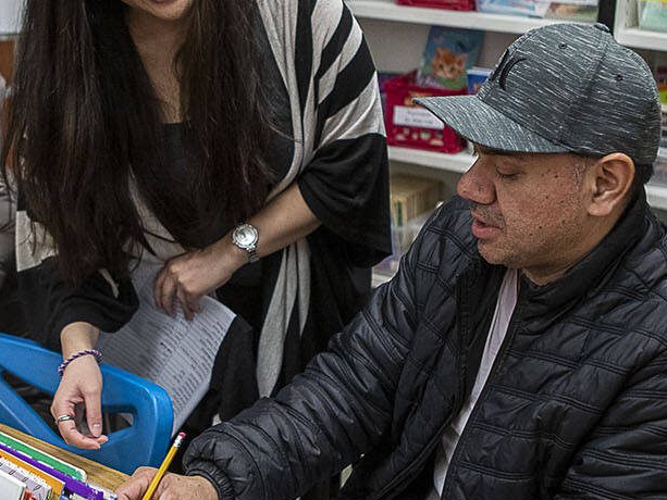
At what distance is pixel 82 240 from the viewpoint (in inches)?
68.3

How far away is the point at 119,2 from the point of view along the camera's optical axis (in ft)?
5.66

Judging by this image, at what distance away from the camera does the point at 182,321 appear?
1.87 m

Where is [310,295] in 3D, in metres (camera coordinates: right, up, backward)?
(-0.04, -0.08, -1.96)

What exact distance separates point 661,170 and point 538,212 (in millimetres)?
1549

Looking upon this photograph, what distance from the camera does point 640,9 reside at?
8.96 ft

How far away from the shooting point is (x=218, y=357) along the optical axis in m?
1.88

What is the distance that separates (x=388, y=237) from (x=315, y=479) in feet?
1.75

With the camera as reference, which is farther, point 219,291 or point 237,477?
point 219,291

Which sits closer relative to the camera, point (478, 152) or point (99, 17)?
point (478, 152)

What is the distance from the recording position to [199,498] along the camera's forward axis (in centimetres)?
137

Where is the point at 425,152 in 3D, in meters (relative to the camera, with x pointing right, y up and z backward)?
(0.25, 0.27, -3.02)

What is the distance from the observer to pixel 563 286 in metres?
1.37

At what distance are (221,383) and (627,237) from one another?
80cm

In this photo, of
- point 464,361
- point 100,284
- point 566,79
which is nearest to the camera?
point 566,79

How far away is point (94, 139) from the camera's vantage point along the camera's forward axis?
168 centimetres

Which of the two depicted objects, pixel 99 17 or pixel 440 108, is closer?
pixel 440 108

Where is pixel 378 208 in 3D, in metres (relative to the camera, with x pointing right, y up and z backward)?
(0.08, 0.07, -1.91)

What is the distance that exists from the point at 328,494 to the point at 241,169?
1.77 ft

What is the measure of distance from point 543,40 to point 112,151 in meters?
0.72

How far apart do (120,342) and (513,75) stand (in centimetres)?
91

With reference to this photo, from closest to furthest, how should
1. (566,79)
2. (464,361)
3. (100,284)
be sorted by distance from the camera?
(566,79)
(464,361)
(100,284)

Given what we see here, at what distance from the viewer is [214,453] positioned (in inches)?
57.0
